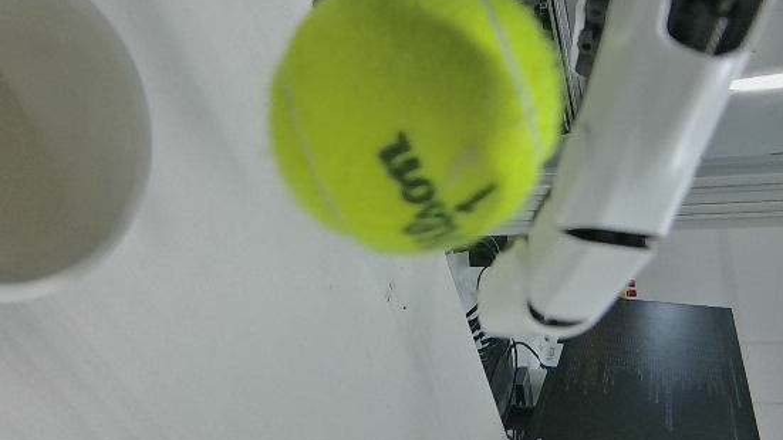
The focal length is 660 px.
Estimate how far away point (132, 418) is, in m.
0.316
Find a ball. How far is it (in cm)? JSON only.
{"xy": [418, 81], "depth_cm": 11.2}
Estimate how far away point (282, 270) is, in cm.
44.2
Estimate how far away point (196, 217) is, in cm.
36.8
